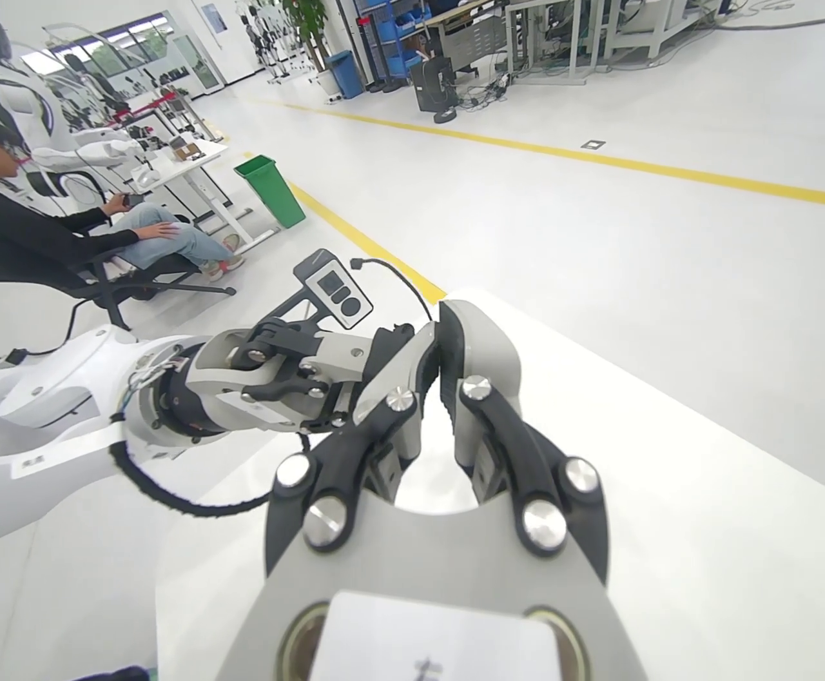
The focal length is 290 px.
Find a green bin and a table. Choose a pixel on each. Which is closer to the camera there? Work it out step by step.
Green bin: at (269, 187), depth ≈ 210.4 cm
Table: at (644, 451), depth ≈ 31.4 cm
Comparison: 31.4 < 210.4
Closer to the camera: table
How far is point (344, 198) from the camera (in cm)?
244.3
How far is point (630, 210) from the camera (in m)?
1.542
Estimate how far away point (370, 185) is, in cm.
247.6
